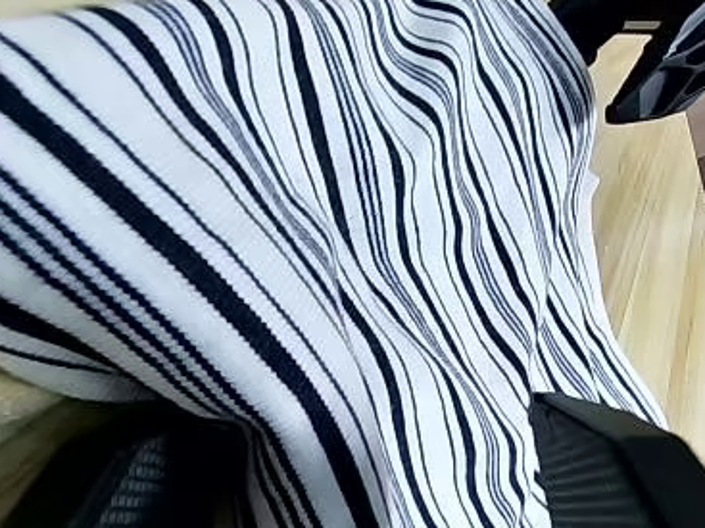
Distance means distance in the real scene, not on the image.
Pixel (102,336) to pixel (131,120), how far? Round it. 1 inch
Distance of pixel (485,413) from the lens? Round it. 6 inches
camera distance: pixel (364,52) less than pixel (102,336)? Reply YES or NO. NO
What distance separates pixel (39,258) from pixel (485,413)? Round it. 4 inches
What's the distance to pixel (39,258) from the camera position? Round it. 3 inches
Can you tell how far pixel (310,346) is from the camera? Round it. 3 inches
